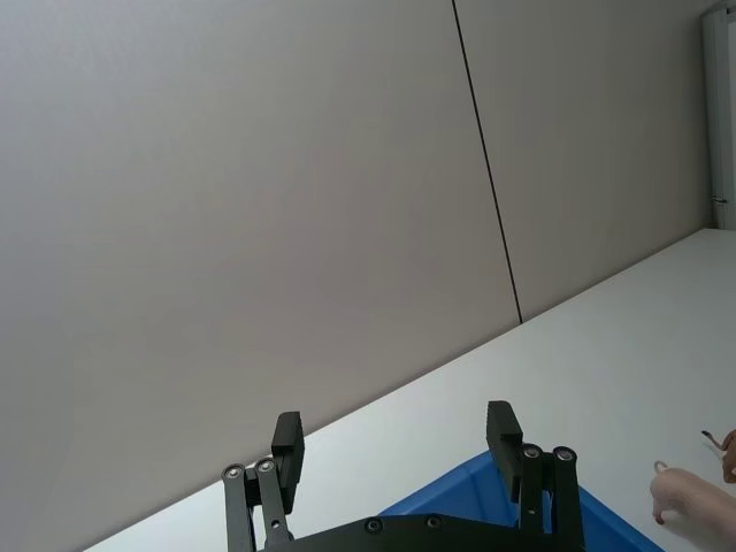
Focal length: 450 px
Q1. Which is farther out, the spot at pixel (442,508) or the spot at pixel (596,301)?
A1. the spot at pixel (596,301)

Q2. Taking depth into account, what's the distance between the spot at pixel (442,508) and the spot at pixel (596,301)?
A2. about 18.1 inches

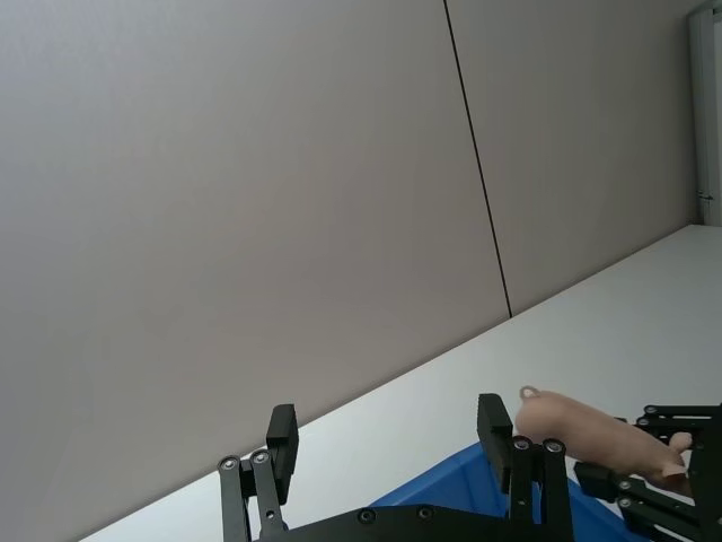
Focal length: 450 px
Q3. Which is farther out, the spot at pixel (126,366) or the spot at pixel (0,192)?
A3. the spot at pixel (126,366)

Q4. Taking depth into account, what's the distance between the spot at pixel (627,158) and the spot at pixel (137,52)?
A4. about 27.9 inches

